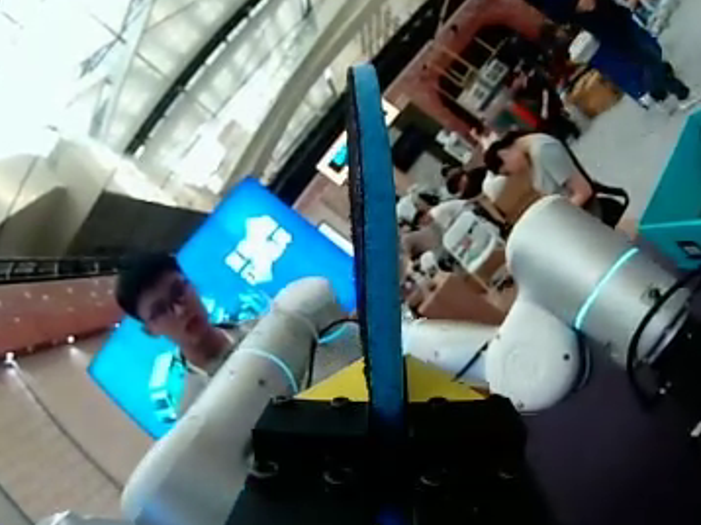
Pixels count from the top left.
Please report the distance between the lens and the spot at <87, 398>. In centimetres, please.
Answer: 257.7
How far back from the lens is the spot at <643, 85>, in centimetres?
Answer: 255.9
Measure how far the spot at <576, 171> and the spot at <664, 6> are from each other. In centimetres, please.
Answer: 392.1
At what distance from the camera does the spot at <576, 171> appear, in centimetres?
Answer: 171.2
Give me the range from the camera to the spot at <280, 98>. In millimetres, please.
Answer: 6126
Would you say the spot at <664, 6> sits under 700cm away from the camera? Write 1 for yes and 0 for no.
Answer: 1
